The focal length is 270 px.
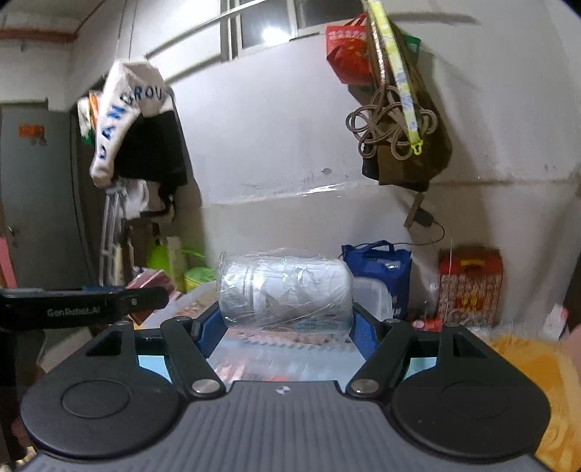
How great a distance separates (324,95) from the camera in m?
0.917

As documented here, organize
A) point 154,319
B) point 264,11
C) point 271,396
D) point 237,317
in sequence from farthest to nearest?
1. point 264,11
2. point 154,319
3. point 237,317
4. point 271,396

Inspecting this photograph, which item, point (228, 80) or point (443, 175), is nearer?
point (443, 175)

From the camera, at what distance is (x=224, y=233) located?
1211 mm

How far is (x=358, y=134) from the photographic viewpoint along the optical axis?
0.749 m

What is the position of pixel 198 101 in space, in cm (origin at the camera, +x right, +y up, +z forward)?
(-43.0, 67.9, 112.6)

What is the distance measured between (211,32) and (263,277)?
4.747ft

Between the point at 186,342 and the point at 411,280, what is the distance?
39.40 inches

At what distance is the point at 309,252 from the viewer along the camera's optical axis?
1.076 m

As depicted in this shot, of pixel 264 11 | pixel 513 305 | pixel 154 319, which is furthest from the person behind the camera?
pixel 264 11

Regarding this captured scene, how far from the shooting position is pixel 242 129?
1076 millimetres

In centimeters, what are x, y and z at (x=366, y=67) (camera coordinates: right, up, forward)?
(24.1, 53.5, 67.8)

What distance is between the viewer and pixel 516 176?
695 mm

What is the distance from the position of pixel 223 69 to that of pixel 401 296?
3.978 feet

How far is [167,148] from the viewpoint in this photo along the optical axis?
1.103 m

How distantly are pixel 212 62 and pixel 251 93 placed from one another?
314mm

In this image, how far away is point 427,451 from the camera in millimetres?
33

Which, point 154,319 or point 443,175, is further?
point 443,175

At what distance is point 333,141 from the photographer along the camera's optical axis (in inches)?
37.30

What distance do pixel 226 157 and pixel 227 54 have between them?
52.5 cm

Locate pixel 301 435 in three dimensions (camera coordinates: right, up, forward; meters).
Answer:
(0.003, -0.036, 0.041)

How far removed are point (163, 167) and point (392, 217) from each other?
965 millimetres
